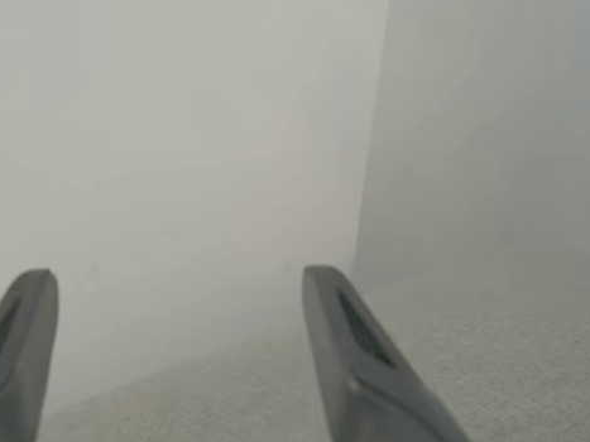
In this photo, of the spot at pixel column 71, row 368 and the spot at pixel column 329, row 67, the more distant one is the spot at pixel column 329, row 67.
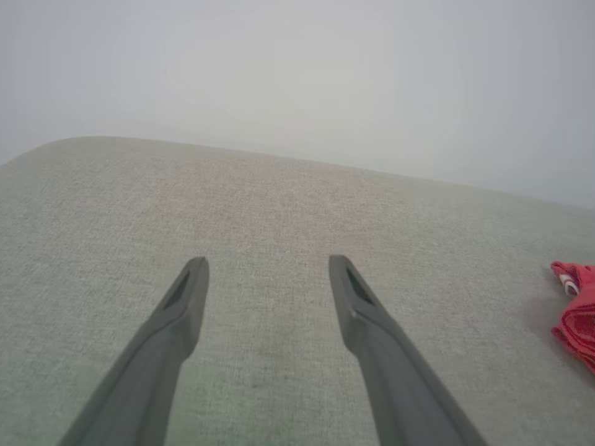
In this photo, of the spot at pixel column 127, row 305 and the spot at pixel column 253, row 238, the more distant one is the spot at pixel column 253, row 238.
